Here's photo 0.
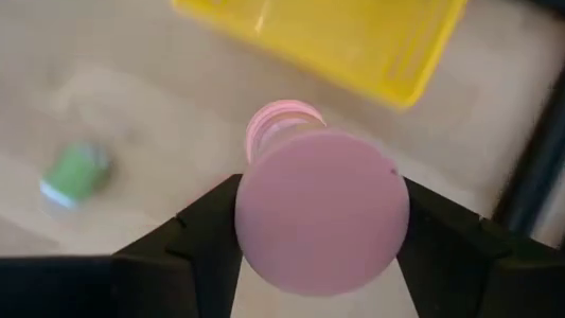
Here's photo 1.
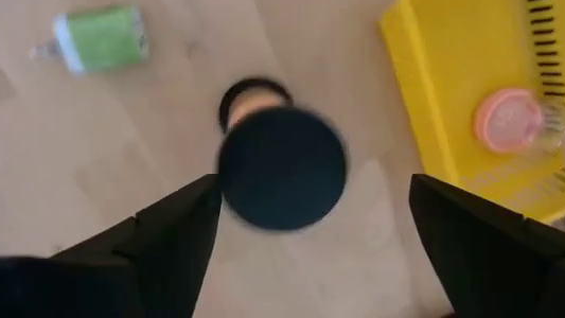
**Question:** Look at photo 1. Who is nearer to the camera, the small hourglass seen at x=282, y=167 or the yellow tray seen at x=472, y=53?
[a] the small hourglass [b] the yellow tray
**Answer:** a

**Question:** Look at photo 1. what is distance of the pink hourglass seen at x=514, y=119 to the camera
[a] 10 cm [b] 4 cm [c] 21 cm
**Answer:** c

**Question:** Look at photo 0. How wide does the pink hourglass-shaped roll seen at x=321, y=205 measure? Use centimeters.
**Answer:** 4 cm

